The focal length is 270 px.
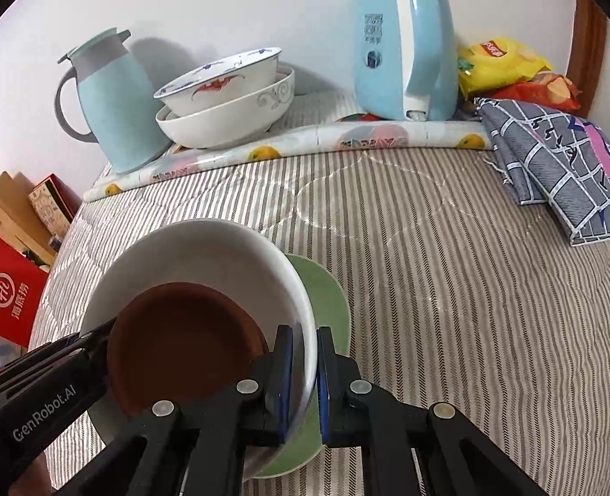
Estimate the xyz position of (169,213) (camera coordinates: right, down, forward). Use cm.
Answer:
(-16.0, -4.2, 29.0)

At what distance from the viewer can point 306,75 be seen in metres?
0.387

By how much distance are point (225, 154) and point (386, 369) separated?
11.00 inches

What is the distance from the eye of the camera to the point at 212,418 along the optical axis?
58 millimetres

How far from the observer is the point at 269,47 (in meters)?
0.315

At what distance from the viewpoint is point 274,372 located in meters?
0.078

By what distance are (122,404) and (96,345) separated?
0.097ft

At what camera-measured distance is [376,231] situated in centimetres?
22.8

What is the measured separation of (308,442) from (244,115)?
0.297 meters

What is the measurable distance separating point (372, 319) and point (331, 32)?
41.3cm

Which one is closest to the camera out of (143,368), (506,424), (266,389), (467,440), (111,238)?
(467,440)

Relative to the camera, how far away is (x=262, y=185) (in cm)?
28.4

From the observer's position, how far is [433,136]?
0.261 m

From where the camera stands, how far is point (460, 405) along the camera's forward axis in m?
0.136

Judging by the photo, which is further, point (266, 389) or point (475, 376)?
point (475, 376)

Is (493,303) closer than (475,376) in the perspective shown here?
No

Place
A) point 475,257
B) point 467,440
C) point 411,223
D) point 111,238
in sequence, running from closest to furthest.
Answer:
point 467,440 < point 475,257 < point 411,223 < point 111,238

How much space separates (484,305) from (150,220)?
13.98 inches

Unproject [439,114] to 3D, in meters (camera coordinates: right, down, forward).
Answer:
(0.166, -0.168, 0.279)

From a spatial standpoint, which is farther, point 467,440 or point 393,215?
point 393,215

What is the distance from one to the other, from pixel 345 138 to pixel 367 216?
0.327 feet

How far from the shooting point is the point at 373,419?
59 mm

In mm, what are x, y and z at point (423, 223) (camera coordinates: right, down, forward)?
(106, -23, 225)
